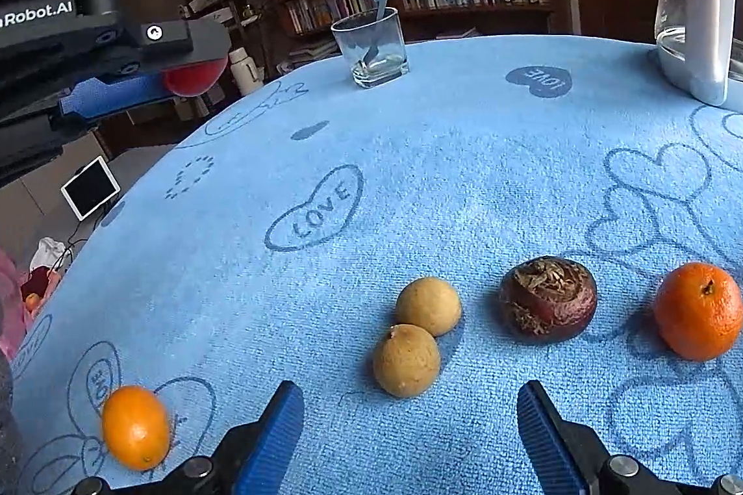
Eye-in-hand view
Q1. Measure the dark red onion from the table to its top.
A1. I'd say 2.1cm.

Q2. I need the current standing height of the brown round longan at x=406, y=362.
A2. Its top is 2.0cm up.

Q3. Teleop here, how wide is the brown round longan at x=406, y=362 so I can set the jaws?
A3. My estimate is 2.5cm.

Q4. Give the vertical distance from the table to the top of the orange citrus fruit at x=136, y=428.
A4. Its top is 3.1cm up.

